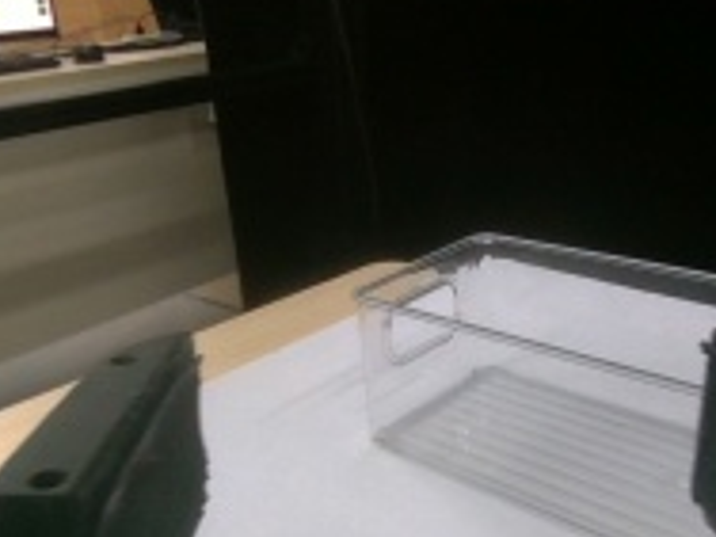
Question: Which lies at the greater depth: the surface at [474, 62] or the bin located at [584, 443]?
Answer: Farther: the surface at [474, 62]

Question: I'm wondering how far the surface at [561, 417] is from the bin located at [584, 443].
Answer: Around 1.3 cm, point to point.

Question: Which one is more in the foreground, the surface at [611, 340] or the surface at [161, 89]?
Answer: The surface at [611, 340].

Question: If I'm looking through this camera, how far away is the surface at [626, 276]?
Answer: The camera is 36.2 cm from the surface at [626, 276].

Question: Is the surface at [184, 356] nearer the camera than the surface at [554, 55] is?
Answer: Yes.

